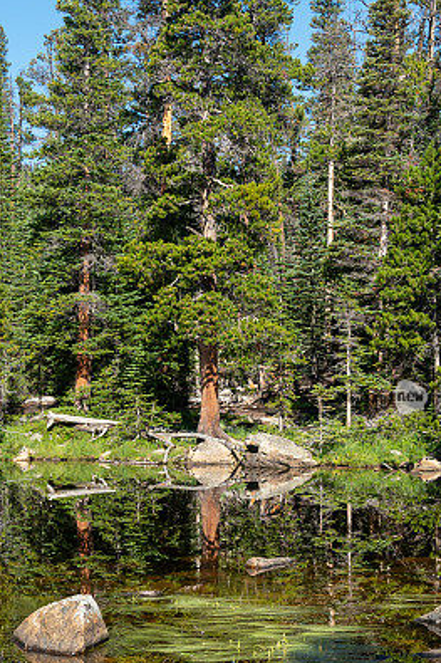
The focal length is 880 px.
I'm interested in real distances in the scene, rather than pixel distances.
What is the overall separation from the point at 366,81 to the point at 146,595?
29239 millimetres

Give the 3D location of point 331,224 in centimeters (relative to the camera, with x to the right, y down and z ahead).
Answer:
(482, -464, 3875)

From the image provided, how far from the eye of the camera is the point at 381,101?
3807cm

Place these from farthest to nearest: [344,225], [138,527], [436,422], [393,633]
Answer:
[344,225]
[436,422]
[138,527]
[393,633]

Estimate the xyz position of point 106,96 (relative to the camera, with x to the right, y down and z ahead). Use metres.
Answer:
(-5.00, -10.22, 39.20)

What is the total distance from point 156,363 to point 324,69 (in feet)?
96.3

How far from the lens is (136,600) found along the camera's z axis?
1330cm

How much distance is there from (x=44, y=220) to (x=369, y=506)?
22.5 m

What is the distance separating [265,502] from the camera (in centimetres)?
2464

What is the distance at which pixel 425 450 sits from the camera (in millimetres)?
33011

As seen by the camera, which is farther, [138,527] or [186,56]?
[186,56]

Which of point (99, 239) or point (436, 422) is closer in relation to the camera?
point (436, 422)

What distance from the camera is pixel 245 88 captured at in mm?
35091

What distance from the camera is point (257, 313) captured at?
34.1m

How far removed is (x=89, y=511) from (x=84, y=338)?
52.6 feet

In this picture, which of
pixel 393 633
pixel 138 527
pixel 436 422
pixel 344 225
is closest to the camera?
pixel 393 633

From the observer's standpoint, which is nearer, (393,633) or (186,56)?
(393,633)

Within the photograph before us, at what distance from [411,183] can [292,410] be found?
11.7m

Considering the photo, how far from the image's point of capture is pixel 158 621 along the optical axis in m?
11.9

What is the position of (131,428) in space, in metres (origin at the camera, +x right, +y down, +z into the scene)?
(-3.72, 4.08, 36.39)

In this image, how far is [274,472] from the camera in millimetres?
32404

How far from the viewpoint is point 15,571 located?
15.6 meters

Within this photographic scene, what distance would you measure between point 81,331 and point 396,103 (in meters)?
16.7
